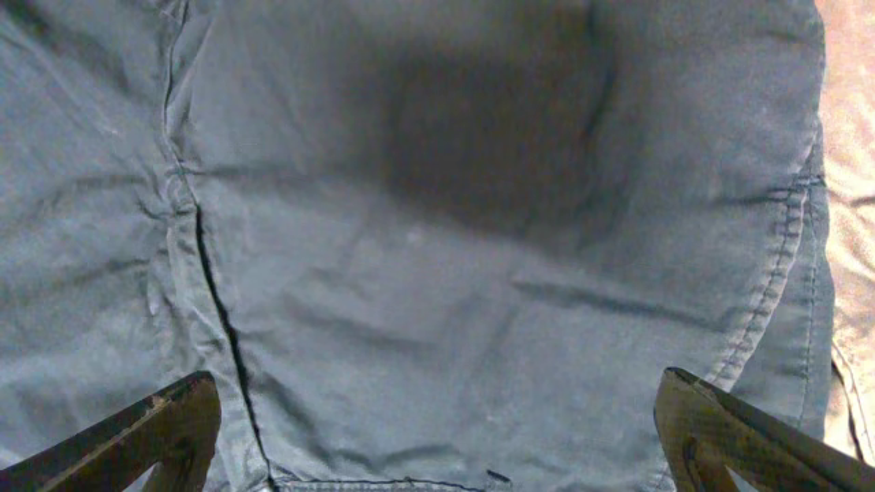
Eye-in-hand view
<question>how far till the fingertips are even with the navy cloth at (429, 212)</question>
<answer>Approximately 12 centimeters.</answer>
